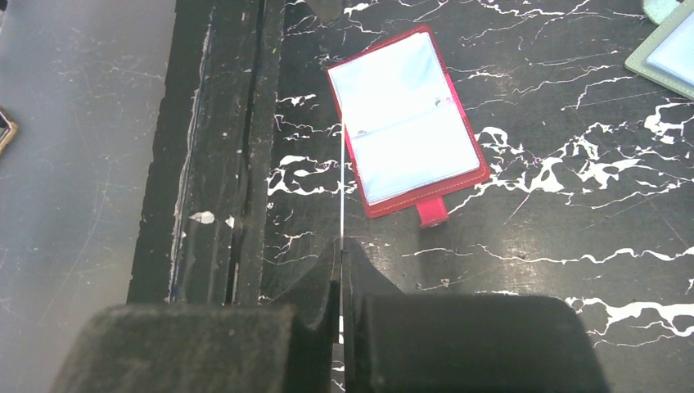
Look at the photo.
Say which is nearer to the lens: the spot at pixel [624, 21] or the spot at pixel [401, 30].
The spot at pixel [624, 21]
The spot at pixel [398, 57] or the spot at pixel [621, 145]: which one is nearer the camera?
The spot at pixel [621, 145]
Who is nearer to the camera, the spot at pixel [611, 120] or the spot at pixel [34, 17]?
The spot at pixel [611, 120]
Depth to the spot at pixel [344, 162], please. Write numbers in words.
Thirty-two centimetres
